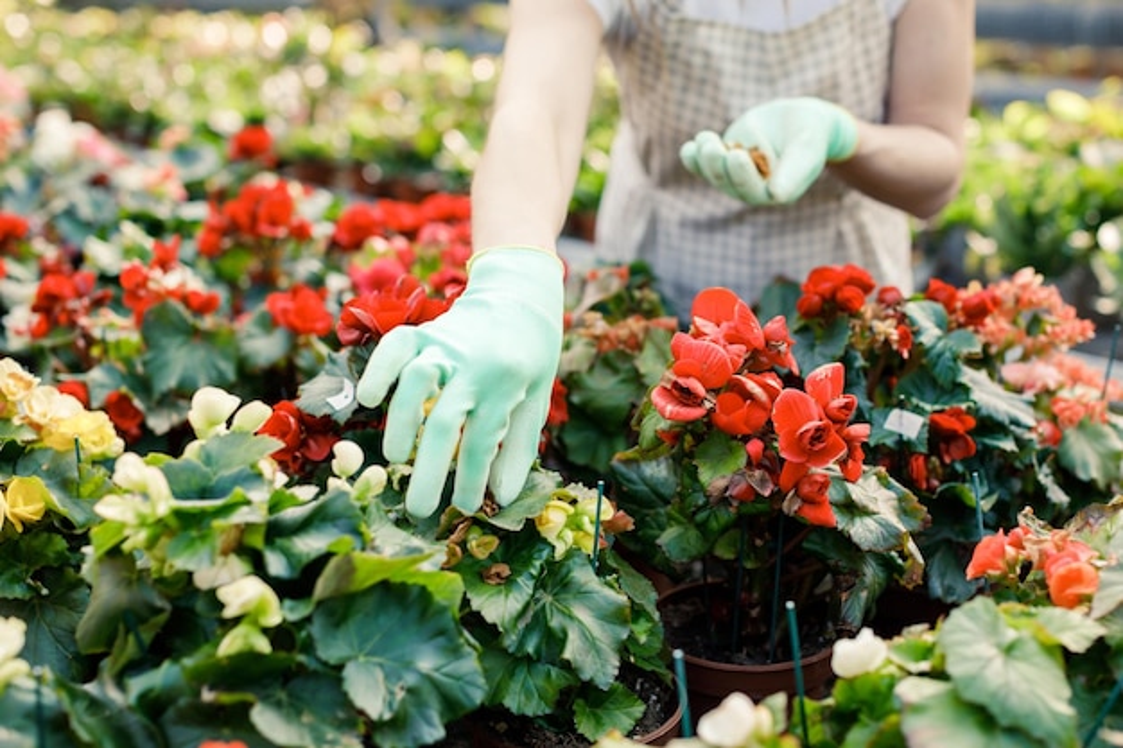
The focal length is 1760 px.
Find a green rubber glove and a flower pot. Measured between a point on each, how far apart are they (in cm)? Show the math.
Green rubber glove: pixel (474, 381), depth ~ 116.7 cm
Flower pot: pixel (745, 675), depth ~ 128.1 cm
Difference in the image plane ~ 28.8 cm
Depth difference = 128.1 - 116.7 = 11.4 cm
Straight-line distance = sqrt(difference in the image plane**2 + depth difference**2) = sqrt(28.8**2 + 11.4**2) = 31.0 cm
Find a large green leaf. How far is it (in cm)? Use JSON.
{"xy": [386, 571], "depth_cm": 107.9}
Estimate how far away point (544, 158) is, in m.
1.392
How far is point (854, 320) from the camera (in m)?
1.417
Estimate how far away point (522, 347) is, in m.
1.197
